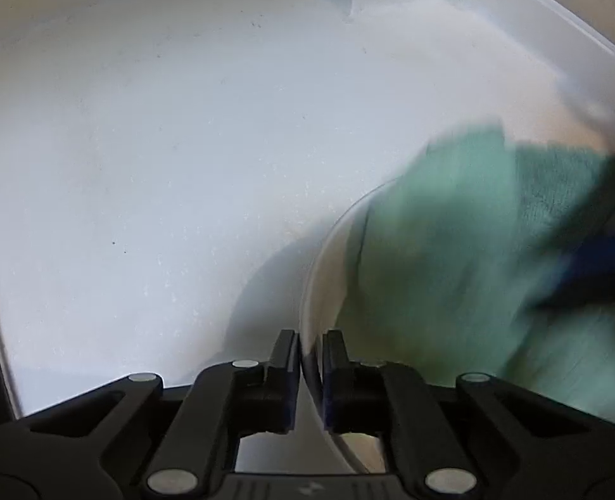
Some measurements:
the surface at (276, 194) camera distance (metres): 0.28
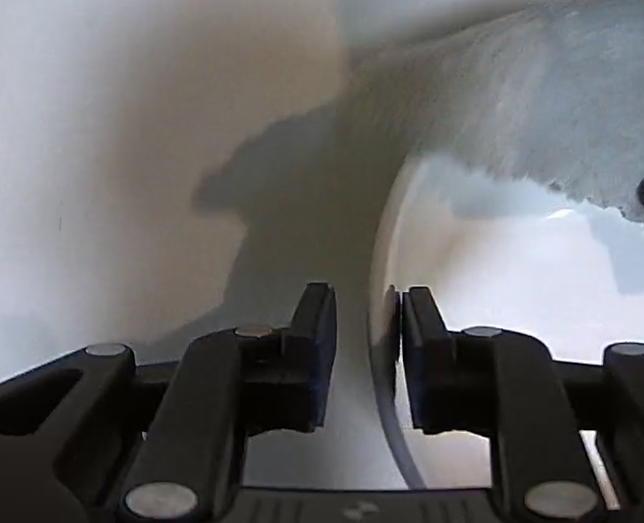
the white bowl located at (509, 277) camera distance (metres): 0.21
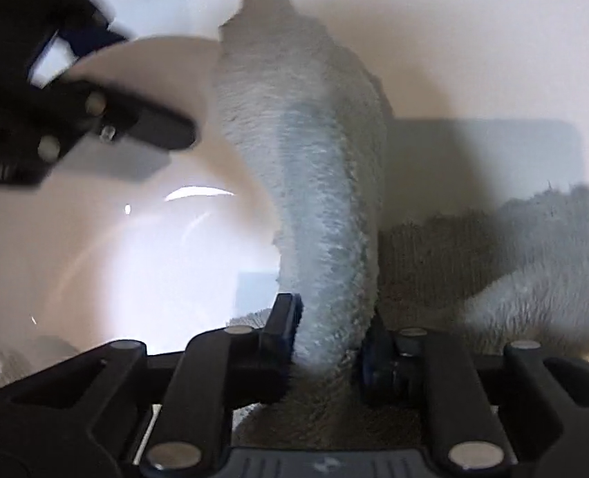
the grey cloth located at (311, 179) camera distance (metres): 0.12
